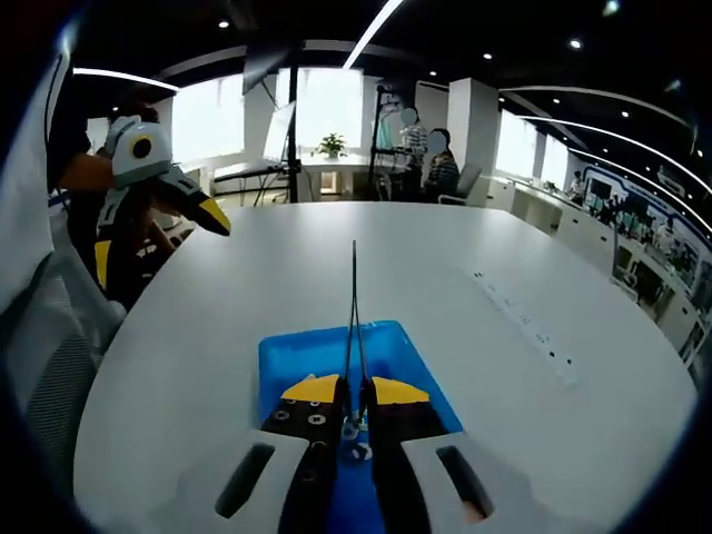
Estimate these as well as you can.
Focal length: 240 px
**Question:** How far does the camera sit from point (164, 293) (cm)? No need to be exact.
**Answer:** 28 cm

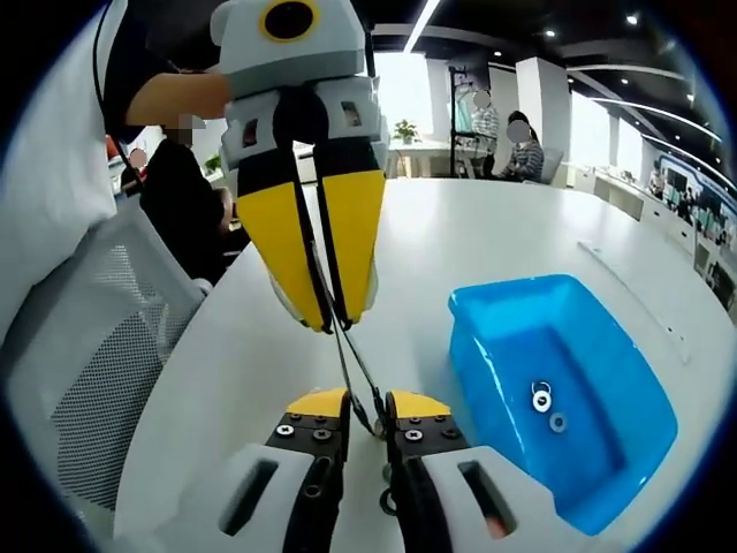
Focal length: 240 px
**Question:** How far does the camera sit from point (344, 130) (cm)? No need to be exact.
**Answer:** 8 cm

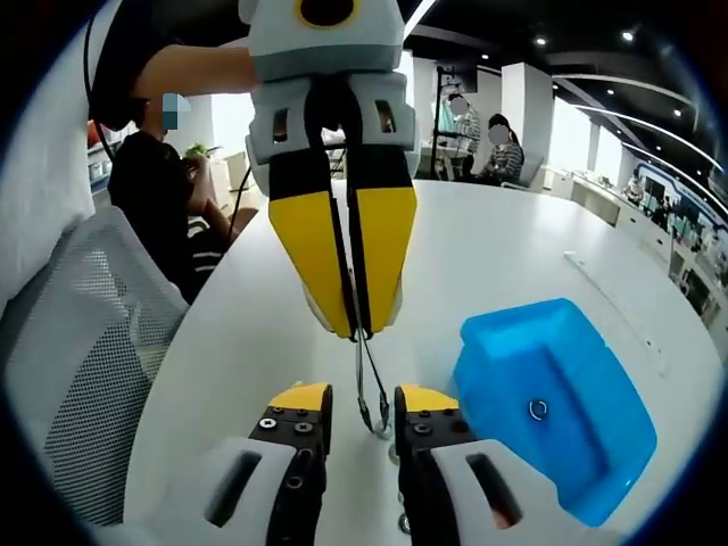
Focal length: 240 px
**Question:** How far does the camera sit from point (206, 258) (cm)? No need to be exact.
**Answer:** 65 cm

